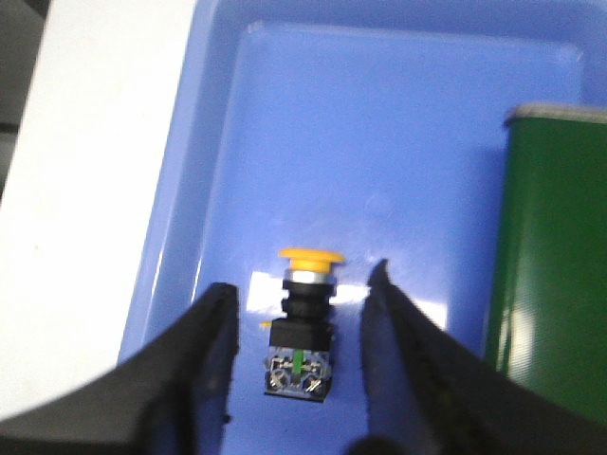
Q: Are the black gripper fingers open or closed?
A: Open
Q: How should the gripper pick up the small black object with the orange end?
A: Close the fingers gently on both sides of its narrow black body, then lift it straight up.
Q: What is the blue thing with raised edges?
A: It is a shallow blue tray or box.
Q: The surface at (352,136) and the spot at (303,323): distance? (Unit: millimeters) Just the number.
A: 120
